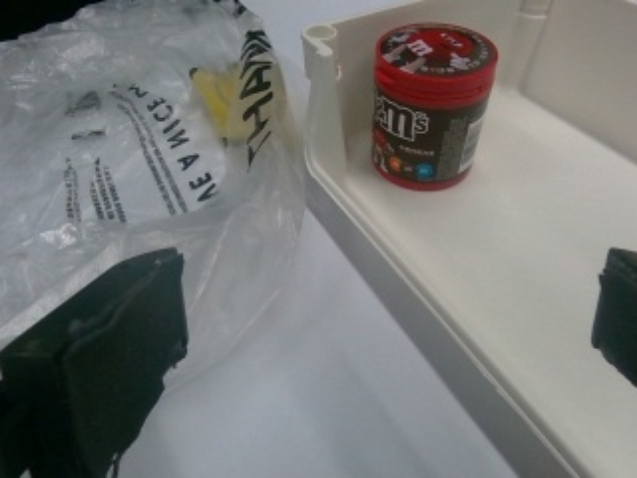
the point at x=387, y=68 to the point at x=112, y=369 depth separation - 0.152 m
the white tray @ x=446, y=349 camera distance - 0.180 m
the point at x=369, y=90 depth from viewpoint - 0.271 m
